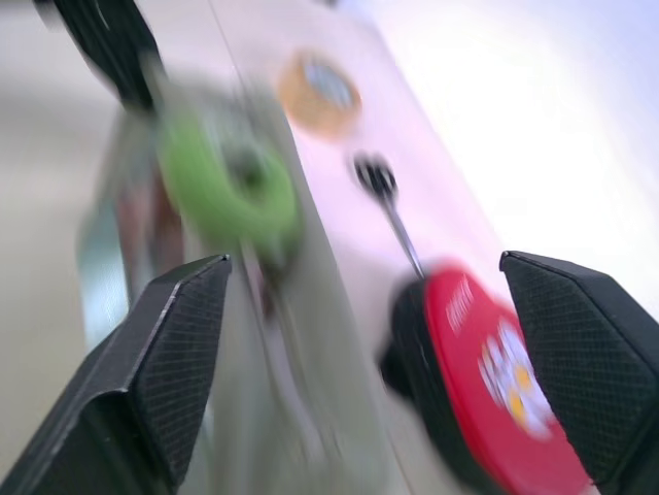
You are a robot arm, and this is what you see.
true distance the surface at (416, 270) to the surface at (526, 278): 14.9 in
depth margin the surface at (526, 278) over the surface at (68, 395): 1.4 in
the surface at (579, 279) distance from viewpoint: 3.0 in
the surface at (416, 270) distance from viewpoint: 18.3 in
